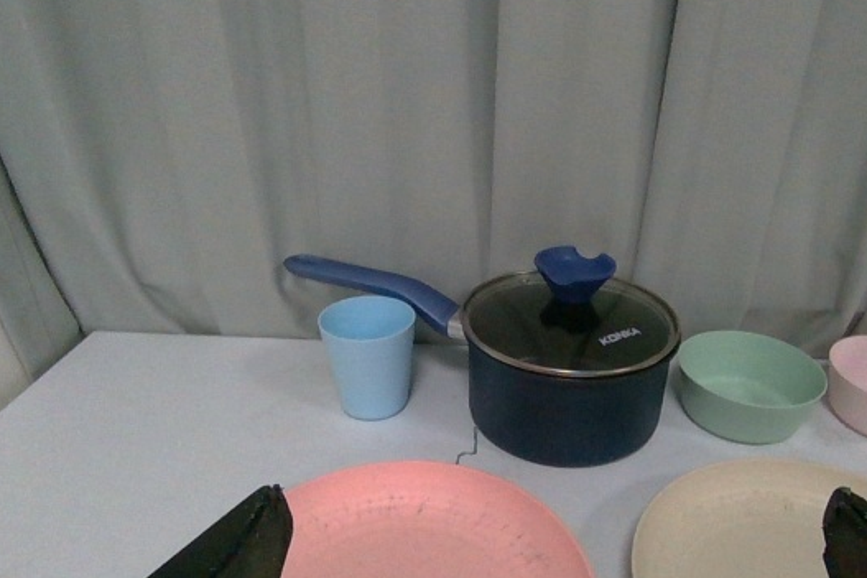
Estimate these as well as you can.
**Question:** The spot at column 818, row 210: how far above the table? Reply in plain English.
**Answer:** Its height is 15.7 cm.

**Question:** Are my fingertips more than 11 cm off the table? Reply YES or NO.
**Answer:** YES

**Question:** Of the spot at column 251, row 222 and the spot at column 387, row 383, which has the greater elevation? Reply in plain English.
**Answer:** The spot at column 251, row 222 is higher.

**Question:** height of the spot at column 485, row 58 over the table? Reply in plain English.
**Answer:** It's 27.3 cm up.

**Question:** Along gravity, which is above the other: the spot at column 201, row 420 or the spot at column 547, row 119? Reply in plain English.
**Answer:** It's the spot at column 547, row 119.

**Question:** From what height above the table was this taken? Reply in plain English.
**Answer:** It's 33.5 cm up.

